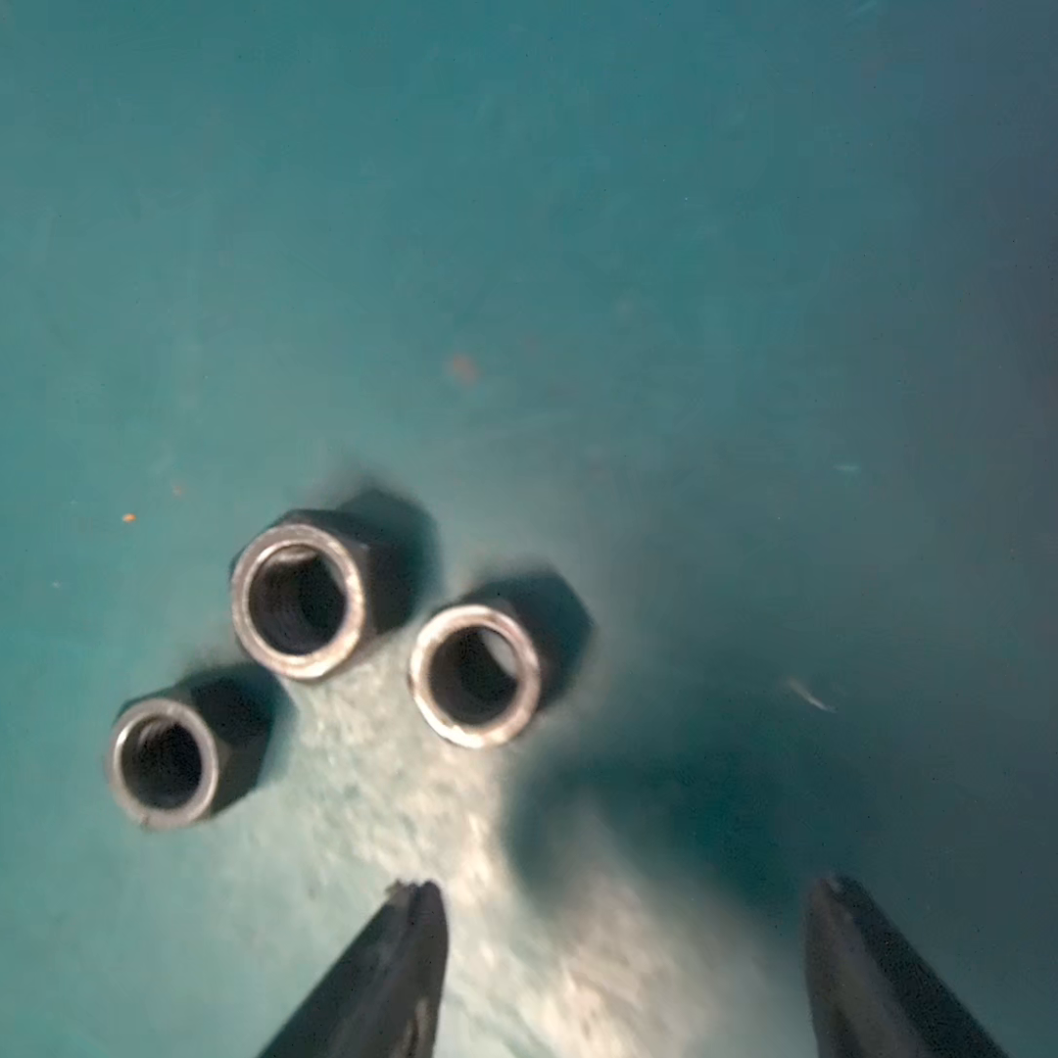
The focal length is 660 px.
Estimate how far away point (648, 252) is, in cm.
10.8
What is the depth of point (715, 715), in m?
0.11
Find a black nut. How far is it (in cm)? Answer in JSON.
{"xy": [189, 737], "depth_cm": 11.4}
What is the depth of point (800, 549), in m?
0.11
